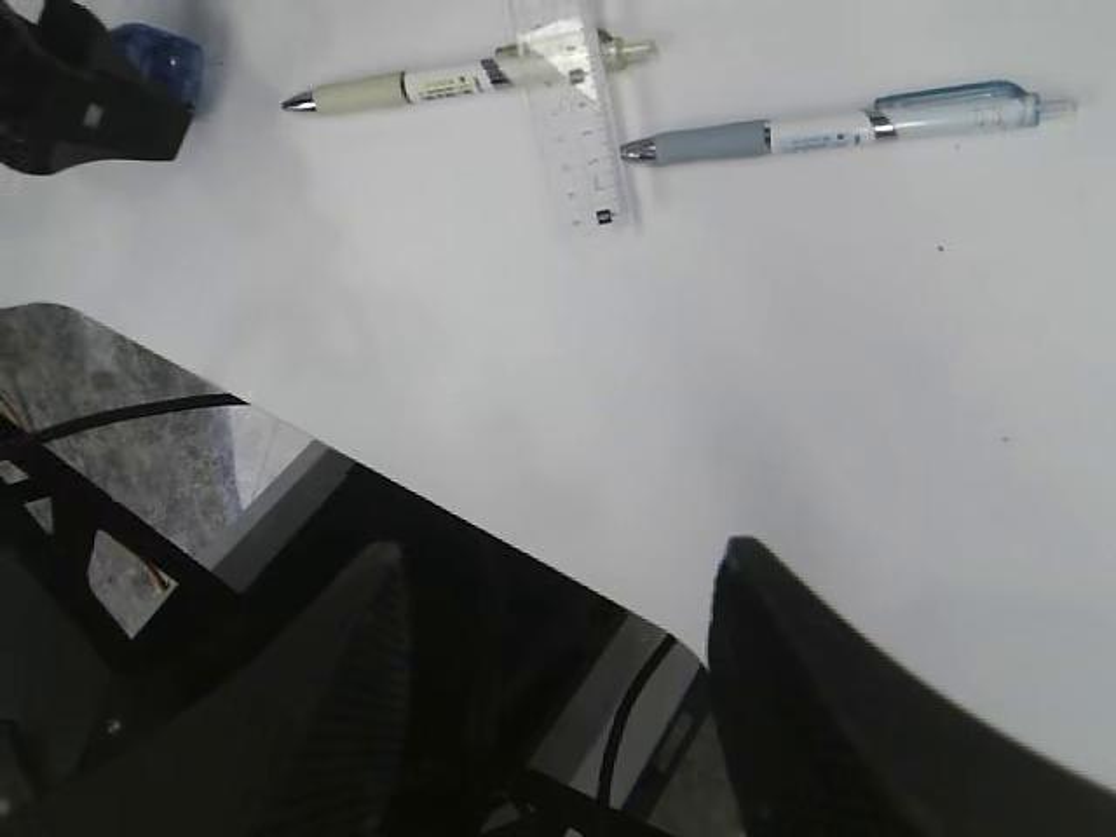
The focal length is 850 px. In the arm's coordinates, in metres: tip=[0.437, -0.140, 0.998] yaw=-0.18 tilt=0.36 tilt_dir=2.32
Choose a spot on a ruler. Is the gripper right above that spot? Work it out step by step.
Ruler: pixel (555, 34)
Spot straight below the gripper: (705, 339)
Gap right in the image ≈ -0.059 m
Gap up in the image ≈ 0.109 m
Image right, in the arm's axes = (cos(yaw), sin(yaw)) = (cos(-0.18), sin(-0.18)) = (0.984, -0.179)
Image up, in the arm's axes = (-sin(yaw), cos(yaw)) = (0.179, 0.984)
Move = gap right × image right + gap up × image up = -0.059 × (0.984, -0.179) + 0.109 × (0.179, 0.984) = (-0.039, 0.118) m
Target = tip + move = (0.437, -0.140) + (-0.039, 0.118) = (0.398, -0.022) m
Distance to move = √((-0.039)² + 0.118²) = 0.124 m
Lined up (within 0.02 m)? 0.124 ≥ 0.02, so no
